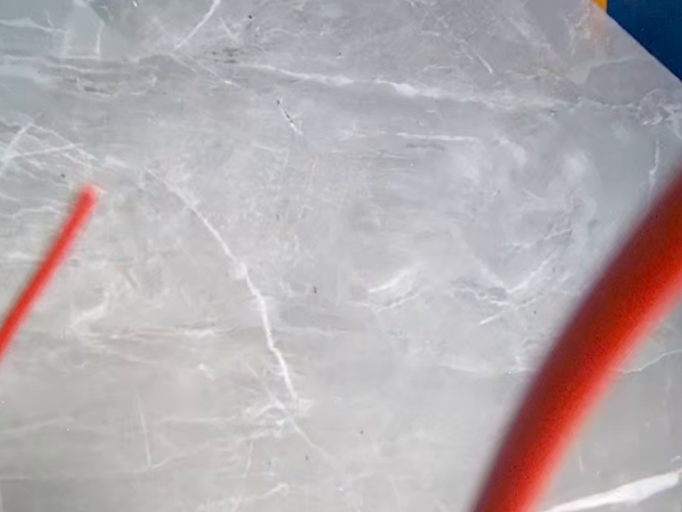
Q1. How long would a straight line from the surface at 570,491 to the surface at 476,463 be (inches)? A rough figure will do. Leave out the unit.
A1. 2

Q2. From where this photo was taken, how far away is the surface at 476,463 (inches)? A rough figure will do. Leave out the unit.
A2. 9

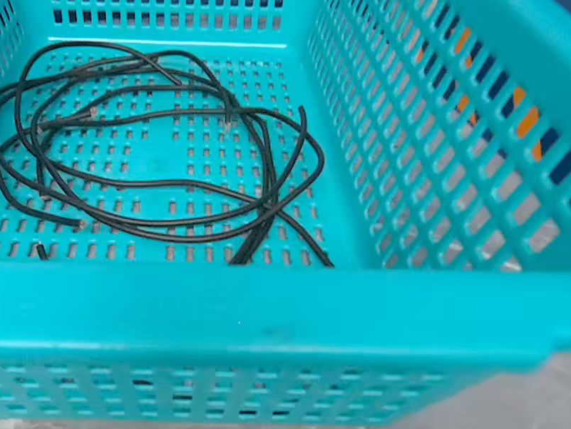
Q3. How long would a straight line from the surface at 22,96 to the surface at 448,203 be (inches)? A rough figure will do. Leave out the unit.
A3. 10

Q4. From where this photo was taken, how far away is the surface at 117,228 (inches)? A rough figure will do. Leave out the unit.
A4. 9

